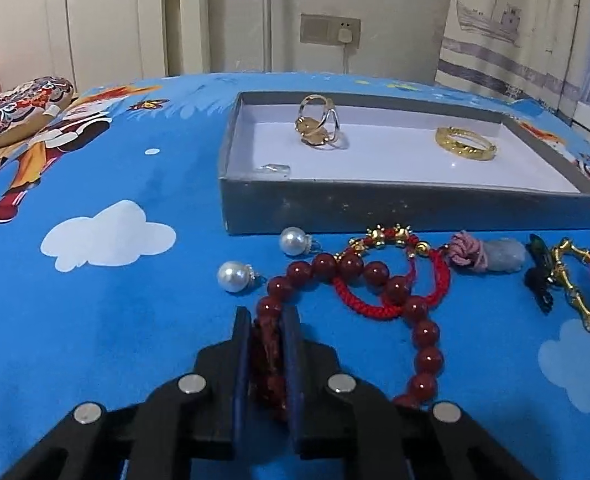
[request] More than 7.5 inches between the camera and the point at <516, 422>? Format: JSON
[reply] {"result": false}
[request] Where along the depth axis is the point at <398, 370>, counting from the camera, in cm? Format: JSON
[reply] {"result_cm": 11.8}
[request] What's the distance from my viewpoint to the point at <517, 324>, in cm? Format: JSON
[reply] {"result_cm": 13.5}
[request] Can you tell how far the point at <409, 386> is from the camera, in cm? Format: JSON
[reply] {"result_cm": 11.0}
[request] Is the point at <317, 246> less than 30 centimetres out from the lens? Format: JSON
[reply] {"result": true}
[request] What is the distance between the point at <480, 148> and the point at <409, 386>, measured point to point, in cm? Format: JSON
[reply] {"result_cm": 25.9}
